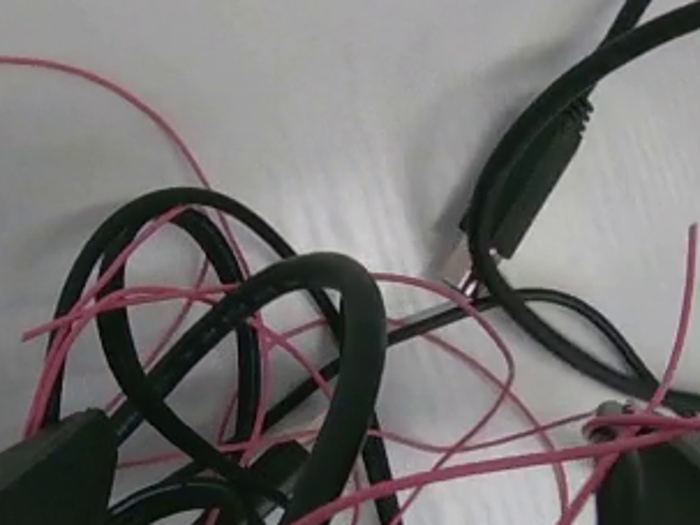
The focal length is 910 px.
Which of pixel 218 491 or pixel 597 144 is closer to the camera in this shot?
pixel 218 491

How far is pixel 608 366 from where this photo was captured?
0.225 meters

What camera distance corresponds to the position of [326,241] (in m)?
0.210

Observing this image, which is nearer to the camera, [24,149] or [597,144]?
[24,149]

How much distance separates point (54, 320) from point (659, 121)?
6.05 inches

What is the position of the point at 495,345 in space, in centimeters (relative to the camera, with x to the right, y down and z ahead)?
(3.5, 2.0, 21.9)

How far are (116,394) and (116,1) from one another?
8.5 centimetres

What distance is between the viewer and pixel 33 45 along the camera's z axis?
197 millimetres

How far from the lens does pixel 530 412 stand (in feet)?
0.724

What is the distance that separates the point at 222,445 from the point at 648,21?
139 millimetres

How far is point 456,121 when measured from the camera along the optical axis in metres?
0.218

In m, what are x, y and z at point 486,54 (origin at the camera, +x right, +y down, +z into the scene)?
(0.033, -0.049, 0.220)

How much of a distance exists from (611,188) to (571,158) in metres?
0.014

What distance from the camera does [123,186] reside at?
0.200 meters

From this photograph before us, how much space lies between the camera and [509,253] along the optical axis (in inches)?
8.53

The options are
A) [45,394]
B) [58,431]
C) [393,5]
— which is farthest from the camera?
[393,5]

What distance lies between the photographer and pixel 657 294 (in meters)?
0.229

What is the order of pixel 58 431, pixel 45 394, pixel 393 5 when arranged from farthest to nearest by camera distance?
pixel 393 5, pixel 45 394, pixel 58 431

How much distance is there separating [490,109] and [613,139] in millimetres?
33

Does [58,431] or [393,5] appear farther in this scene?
[393,5]

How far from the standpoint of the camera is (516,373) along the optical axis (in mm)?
220

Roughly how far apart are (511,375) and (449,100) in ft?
0.222

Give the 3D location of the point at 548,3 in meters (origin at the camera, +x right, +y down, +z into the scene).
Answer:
(0.048, -0.063, 0.224)
